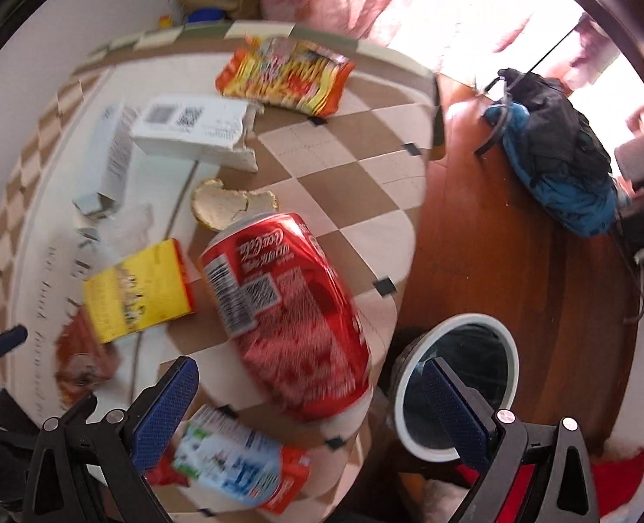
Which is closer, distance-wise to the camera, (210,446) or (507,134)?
(210,446)

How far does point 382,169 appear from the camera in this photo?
19.7 centimetres

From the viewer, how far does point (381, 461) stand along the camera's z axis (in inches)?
21.98

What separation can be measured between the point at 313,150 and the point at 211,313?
0.142 meters

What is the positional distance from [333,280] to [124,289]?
6.06 inches

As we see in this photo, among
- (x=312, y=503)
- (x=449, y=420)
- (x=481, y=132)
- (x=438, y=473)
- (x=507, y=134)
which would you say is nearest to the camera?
(x=449, y=420)

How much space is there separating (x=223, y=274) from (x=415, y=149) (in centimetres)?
18.2

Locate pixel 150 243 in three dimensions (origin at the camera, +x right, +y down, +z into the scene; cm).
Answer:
(-13.1, -1.7, 17.6)

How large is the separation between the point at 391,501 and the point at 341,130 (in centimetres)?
90.4

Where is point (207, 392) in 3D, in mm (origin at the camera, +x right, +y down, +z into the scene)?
(-82, 92, 161)

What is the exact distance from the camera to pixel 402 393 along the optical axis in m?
0.328

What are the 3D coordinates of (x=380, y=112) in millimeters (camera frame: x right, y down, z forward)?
(52, -133, 207)

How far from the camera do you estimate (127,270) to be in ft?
0.528

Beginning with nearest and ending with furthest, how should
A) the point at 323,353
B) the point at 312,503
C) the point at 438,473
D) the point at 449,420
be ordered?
1. the point at 449,420
2. the point at 323,353
3. the point at 312,503
4. the point at 438,473

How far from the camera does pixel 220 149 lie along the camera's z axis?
0.536 feet

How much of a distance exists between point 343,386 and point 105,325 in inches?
7.15

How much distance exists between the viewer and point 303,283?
12.6cm

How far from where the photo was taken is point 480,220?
68.3cm

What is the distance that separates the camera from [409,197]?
19.5 cm

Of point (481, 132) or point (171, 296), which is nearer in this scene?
point (171, 296)

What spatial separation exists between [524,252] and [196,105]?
0.916 m

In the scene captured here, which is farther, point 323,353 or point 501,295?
point 501,295

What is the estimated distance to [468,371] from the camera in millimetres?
470
